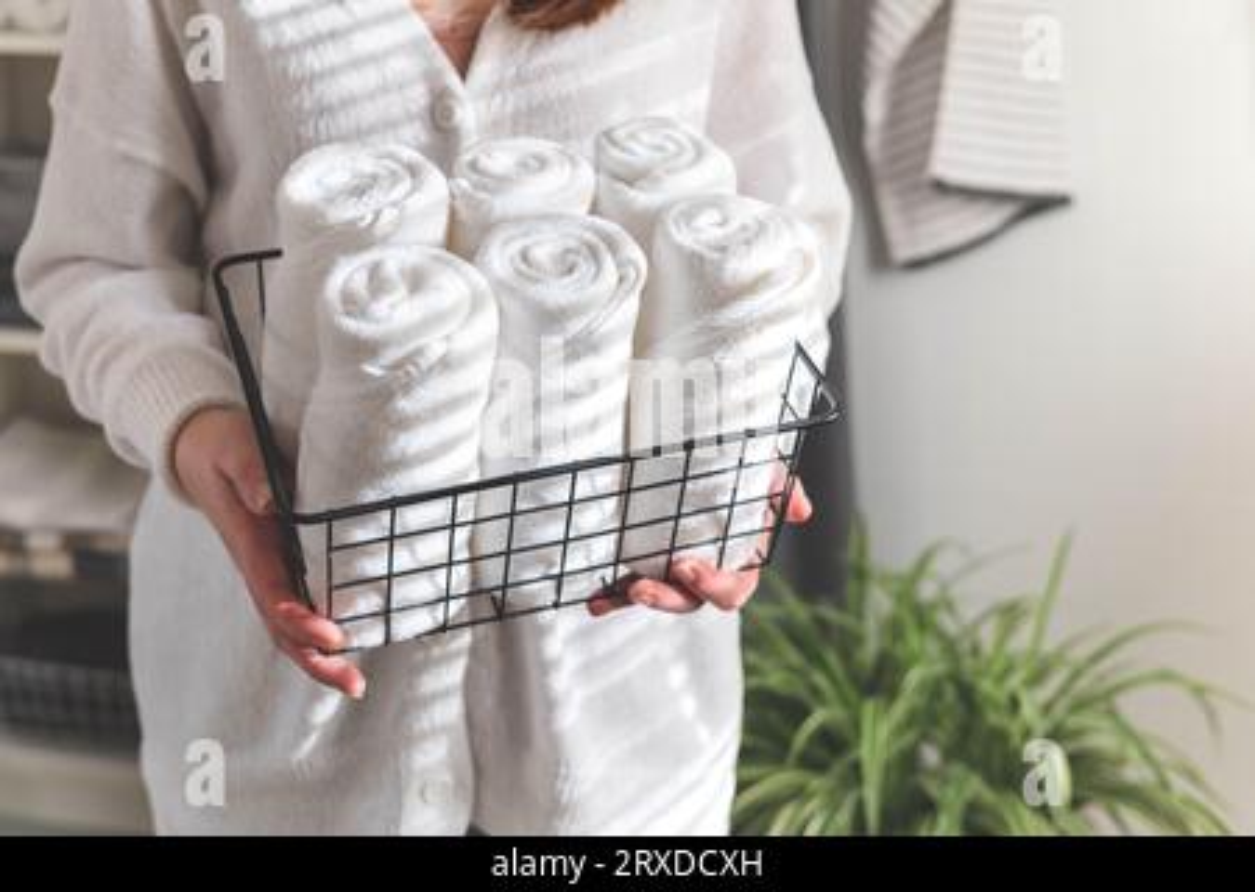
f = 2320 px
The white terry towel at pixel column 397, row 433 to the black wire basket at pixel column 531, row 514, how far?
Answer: 11 centimeters
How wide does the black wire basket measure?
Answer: 29 centimeters
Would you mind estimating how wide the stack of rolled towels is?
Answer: 31 centimeters
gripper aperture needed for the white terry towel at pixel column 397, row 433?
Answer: 9 centimeters
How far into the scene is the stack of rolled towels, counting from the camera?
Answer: 127 centimeters
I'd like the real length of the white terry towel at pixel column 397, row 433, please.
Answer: 21 centimeters
